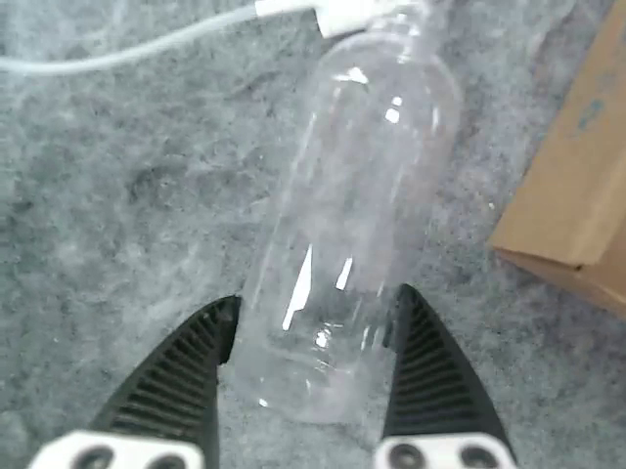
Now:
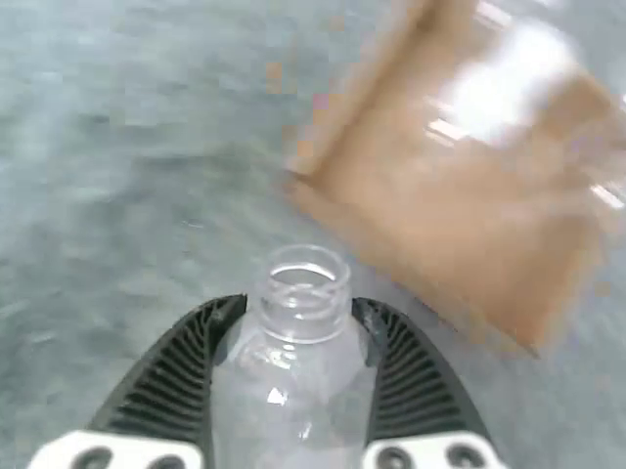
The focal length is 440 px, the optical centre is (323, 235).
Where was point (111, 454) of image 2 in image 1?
on the gripper
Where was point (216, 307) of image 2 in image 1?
on the gripper
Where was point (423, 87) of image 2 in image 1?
out of view
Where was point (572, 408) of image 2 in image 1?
out of view
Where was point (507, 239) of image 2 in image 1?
out of view
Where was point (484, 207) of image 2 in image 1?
out of view
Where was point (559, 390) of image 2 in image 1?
out of view
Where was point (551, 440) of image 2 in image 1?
out of view
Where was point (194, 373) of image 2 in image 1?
on the gripper
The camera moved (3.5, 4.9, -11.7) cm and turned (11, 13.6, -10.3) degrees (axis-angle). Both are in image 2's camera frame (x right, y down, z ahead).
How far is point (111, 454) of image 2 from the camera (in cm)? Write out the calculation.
Same point in image 1: it moves with the camera, so can't triangulate
Depth ≈ 6.9 cm
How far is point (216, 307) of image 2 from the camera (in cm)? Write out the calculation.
Same point in image 1: it moves with the camera, so can't triangulate
Depth ≈ 11.4 cm
